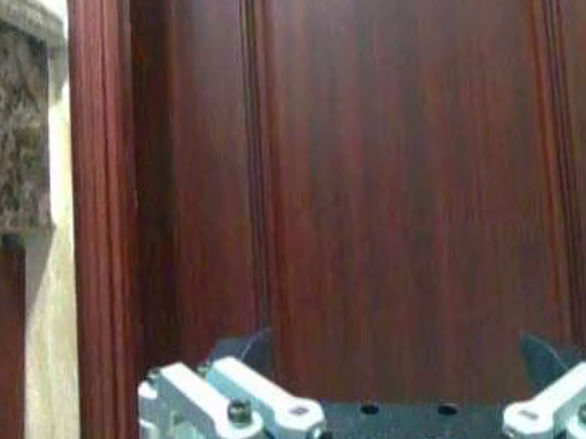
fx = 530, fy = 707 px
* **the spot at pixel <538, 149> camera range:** 27 inches
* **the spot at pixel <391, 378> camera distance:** 29 inches
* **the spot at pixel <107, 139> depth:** 29 inches
